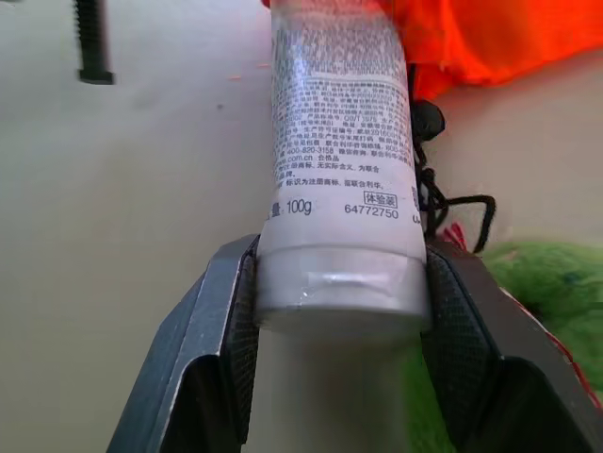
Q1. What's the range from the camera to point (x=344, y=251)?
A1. 7.5 cm.

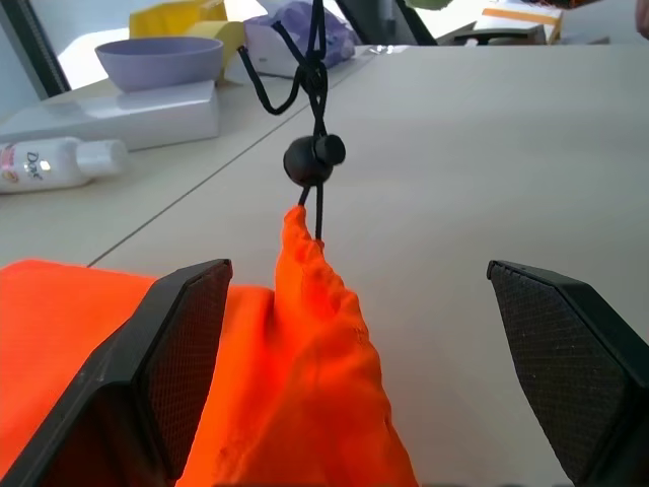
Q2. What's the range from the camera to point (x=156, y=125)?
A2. 36.0 cm.

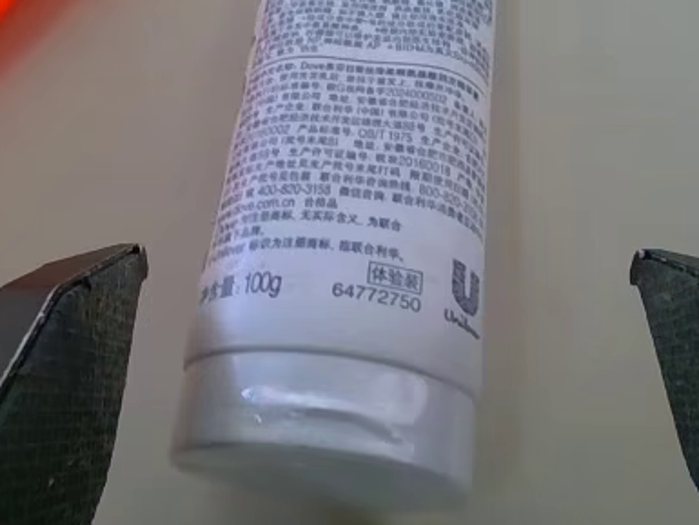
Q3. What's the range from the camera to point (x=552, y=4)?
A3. 16.5 cm.

